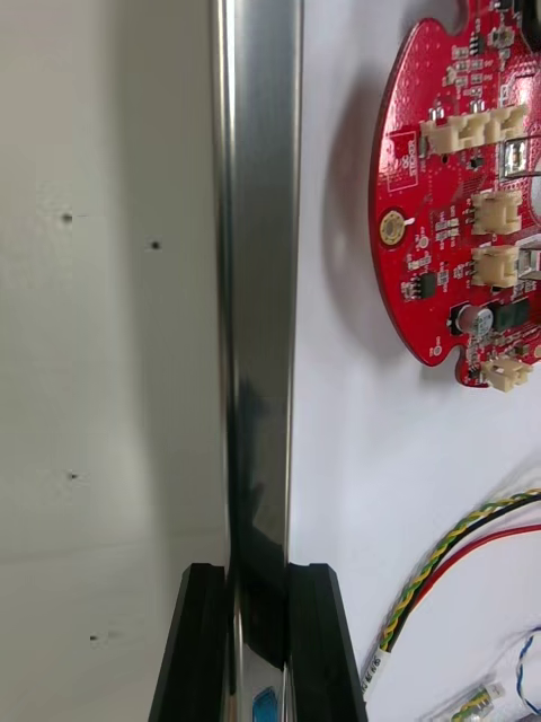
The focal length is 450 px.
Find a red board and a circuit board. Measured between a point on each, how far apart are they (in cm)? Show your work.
Red board: pixel (402, 96), depth ~ 10.1 cm
Circuit board: pixel (428, 141), depth ~ 10.6 cm
Gap in the image plane ~ 1.1 cm
Depth gap = 10.6 - 10.1 = 0.5 cm
Total distance = sqrt(gap in the image plane**2 + depth gap**2) = sqrt(1.1**2 + 0.5**2) = 1.2 cm
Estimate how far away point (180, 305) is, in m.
0.106
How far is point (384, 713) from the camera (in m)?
0.199
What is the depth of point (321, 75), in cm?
10.3
